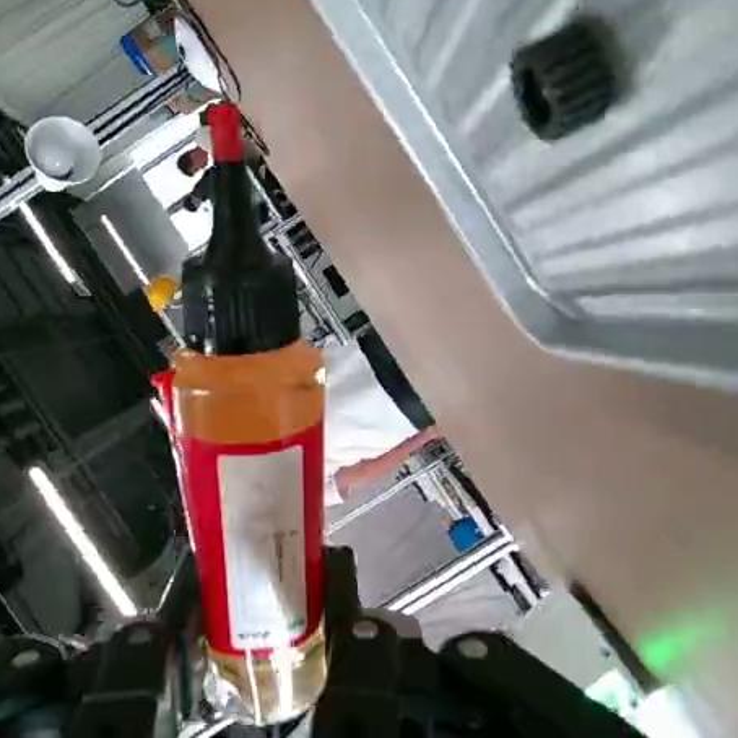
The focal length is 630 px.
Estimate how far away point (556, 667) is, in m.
0.626
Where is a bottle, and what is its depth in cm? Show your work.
Position in the image: (246, 379)
Edge pixels: (170, 415), (322, 413)
Size in the image = √((322 − 170)² + (415 − 413)²) = 152 px
Real size ≈ 2.9 cm
Depth = focal length × real size ÷ size in the image = 630 × 2.9 ÷ 152 = 12.0 cm
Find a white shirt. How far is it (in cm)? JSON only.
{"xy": [364, 425], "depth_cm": 198.9}
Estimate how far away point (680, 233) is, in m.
0.135
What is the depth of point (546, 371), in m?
0.308
